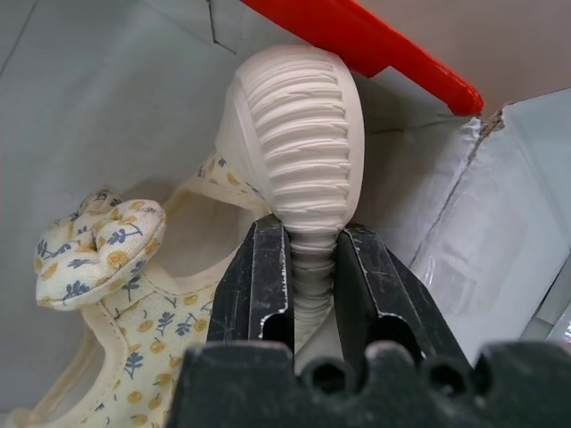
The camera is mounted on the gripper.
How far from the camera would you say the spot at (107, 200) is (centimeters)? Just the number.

14.1

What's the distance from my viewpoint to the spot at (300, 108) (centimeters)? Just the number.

7.9

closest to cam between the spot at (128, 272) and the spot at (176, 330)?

spot at (128, 272)

